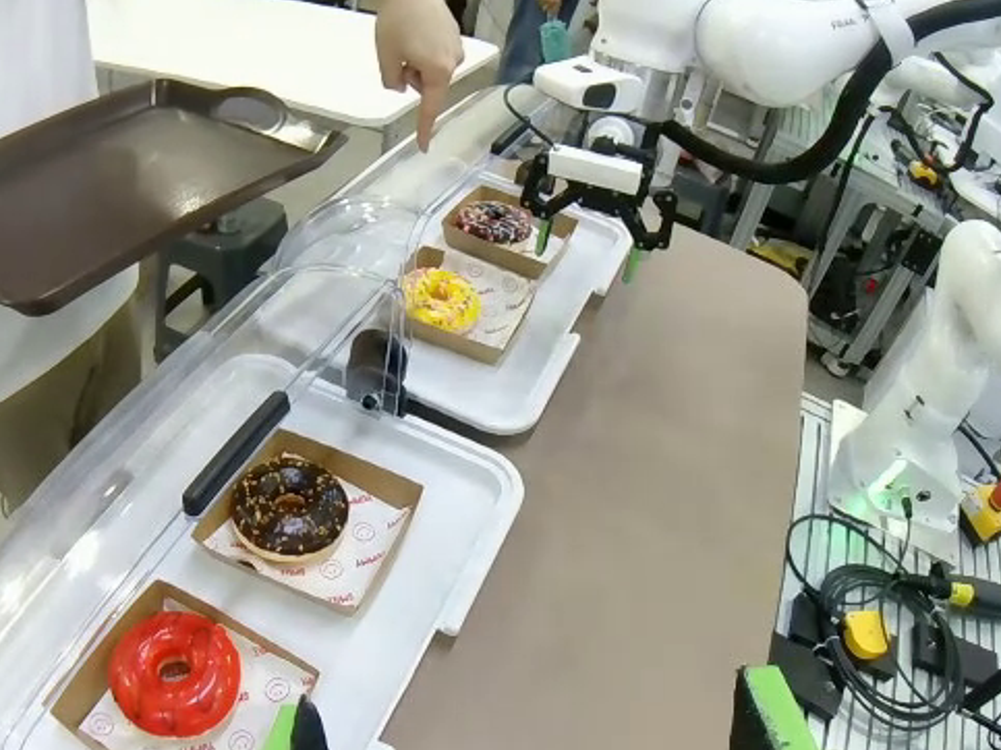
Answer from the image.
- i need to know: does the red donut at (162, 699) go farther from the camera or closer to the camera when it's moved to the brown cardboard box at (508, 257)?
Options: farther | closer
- farther
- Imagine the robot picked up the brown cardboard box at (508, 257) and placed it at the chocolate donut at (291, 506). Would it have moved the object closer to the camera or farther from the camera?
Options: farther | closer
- closer
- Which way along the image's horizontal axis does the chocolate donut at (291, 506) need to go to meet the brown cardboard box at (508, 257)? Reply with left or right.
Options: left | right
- right
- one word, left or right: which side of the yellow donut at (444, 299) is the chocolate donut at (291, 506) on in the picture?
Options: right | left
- left
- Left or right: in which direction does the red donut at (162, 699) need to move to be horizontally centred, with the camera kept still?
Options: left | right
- right
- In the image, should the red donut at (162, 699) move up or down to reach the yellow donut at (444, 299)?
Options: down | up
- up
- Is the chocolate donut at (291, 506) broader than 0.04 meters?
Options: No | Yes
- Yes
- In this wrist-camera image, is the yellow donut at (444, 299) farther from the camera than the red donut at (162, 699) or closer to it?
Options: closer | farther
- farther
